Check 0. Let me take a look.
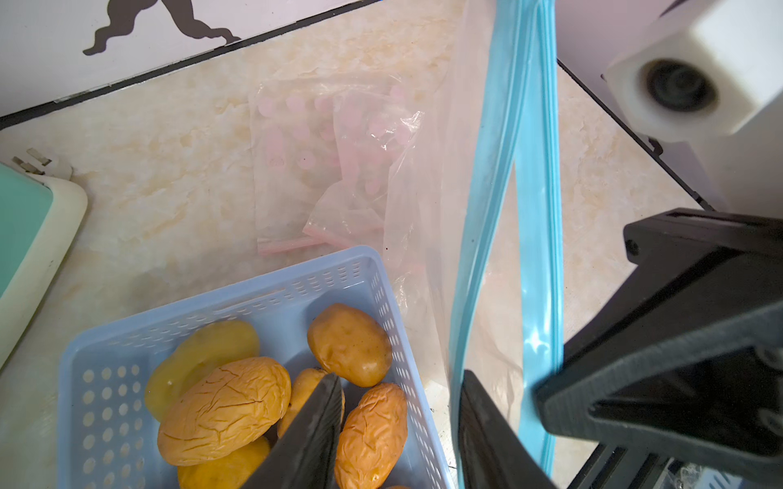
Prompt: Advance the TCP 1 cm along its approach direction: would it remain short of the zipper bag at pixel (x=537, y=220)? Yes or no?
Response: Yes.

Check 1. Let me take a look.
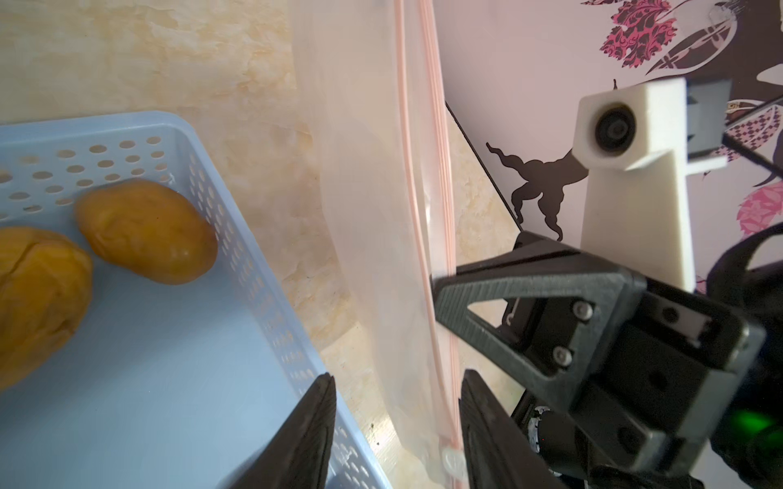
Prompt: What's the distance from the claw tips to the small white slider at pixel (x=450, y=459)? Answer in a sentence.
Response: Distance from the claw tips to the small white slider at pixel (x=450, y=459) is estimated at 6.6 cm.

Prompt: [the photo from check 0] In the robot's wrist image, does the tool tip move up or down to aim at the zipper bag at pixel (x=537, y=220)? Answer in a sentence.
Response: For the jaws to point directly at the zipper bag at pixel (x=537, y=220), the camera frame direction is up.

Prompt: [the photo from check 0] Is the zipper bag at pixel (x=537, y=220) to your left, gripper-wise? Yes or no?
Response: No.

